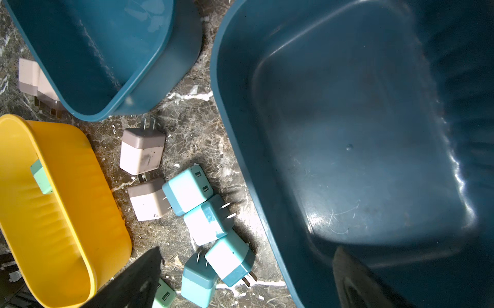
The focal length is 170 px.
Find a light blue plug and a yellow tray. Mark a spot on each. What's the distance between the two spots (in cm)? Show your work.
Light blue plug: at (187, 189), depth ~ 19.5 cm
Yellow tray: at (64, 230), depth ~ 30.3 cm
Gap across the image ~ 26.6 cm
Depth gap = 30.3 - 19.5 = 10.8 cm
Straight-line distance = sqrt(gap across the image**2 + depth gap**2) = sqrt(26.6**2 + 10.8**2) = 28.7 cm
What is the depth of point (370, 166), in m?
0.158
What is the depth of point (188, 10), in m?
0.149
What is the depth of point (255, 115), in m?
0.176
